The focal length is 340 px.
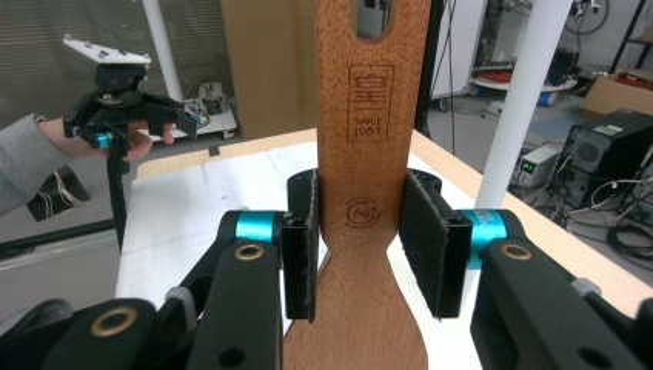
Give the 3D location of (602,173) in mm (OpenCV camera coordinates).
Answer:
(1173, -47, 1408)

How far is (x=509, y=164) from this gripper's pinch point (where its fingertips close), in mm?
180

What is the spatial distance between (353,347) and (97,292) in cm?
133.6

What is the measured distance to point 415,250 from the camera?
0.294 ft

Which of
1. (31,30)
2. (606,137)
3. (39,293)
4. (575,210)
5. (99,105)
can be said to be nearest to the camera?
(99,105)

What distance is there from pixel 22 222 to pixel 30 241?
24.4cm

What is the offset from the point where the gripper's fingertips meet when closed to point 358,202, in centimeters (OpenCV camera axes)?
(0.0, -0.1, -1.8)

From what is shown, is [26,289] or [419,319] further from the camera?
[26,289]

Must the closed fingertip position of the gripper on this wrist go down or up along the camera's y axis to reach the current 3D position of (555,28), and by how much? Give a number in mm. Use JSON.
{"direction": "up", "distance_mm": 96}

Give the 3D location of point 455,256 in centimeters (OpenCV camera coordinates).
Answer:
(2.8, 1.5, 7.1)

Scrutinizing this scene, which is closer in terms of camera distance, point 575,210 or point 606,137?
point 606,137

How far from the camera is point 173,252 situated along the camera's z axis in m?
0.443

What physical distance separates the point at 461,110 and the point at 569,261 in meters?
2.289

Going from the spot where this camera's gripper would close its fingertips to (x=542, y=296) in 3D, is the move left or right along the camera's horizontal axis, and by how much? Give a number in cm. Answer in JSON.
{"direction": "right", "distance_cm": 2.6}

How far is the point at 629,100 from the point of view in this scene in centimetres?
200.9

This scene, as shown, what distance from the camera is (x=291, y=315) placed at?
0.257 ft

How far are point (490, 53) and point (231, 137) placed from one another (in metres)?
2.236

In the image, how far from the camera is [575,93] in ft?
8.865

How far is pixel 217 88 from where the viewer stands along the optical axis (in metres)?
2.297

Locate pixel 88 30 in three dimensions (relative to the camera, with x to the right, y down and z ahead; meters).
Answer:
(-1.538, -0.998, 2.148)

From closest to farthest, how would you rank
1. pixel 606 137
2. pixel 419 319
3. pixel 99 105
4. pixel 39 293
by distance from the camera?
pixel 419 319
pixel 99 105
pixel 39 293
pixel 606 137

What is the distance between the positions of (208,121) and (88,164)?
70.9cm

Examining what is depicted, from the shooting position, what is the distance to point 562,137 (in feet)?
6.878

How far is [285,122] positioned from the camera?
2080 millimetres

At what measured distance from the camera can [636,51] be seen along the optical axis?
2506 mm

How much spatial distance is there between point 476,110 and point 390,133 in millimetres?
2698

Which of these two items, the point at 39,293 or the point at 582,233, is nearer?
the point at 39,293
